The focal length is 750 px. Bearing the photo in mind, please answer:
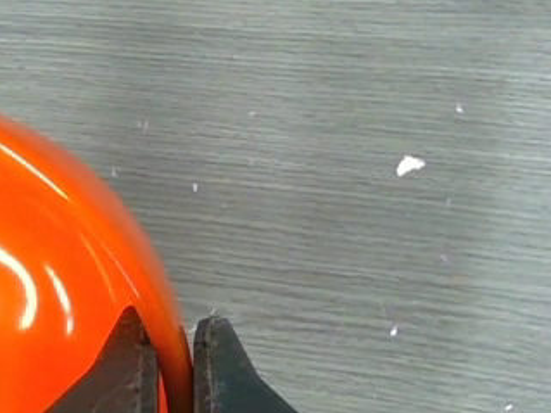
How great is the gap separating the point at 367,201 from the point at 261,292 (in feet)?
0.18

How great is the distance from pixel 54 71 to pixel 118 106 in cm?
3.2

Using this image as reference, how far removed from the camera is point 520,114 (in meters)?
0.28

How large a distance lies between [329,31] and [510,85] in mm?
69

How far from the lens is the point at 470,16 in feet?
0.94

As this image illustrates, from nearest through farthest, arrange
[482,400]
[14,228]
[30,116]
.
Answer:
[14,228] < [482,400] < [30,116]

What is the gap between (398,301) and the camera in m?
0.29

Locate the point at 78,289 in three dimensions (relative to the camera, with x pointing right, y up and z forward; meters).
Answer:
(-0.039, -0.016, 0.144)

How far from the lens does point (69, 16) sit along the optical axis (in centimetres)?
30.5

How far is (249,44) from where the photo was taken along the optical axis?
0.30 m

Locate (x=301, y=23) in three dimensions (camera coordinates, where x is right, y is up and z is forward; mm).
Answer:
(9, 70, 294)

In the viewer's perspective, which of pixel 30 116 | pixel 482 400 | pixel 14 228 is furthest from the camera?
pixel 30 116

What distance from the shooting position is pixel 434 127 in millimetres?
287

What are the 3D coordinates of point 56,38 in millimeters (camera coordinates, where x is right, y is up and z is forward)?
(-91, 69, 305)

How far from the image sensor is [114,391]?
0.319 feet

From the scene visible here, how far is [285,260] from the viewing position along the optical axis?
29.2 centimetres

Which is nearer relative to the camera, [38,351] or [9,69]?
[38,351]

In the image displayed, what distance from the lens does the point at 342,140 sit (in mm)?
291

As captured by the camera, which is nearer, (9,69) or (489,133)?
(489,133)

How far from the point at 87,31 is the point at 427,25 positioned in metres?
0.13

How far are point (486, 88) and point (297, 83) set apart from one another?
69 mm

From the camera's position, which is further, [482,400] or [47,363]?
[482,400]
